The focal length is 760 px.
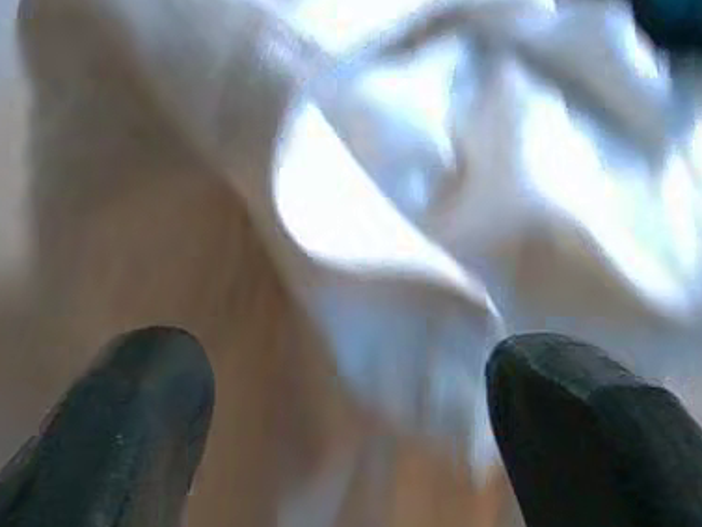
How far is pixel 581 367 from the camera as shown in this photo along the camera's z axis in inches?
3.28

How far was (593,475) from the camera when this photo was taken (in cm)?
7.3

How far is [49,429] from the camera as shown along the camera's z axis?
0.070 meters

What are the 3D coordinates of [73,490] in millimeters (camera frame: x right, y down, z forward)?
(-23, 19, 62)

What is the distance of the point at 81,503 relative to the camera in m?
0.061

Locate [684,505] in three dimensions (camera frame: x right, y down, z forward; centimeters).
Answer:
(2.7, 2.0, 6.4)

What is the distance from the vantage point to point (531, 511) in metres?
0.091

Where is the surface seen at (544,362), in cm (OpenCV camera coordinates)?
(2.2, 1.1, 8.9)

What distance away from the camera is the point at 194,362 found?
0.093 m

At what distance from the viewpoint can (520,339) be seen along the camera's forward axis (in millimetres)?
98

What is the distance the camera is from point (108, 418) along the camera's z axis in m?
0.070

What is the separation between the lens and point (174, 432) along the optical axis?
78mm
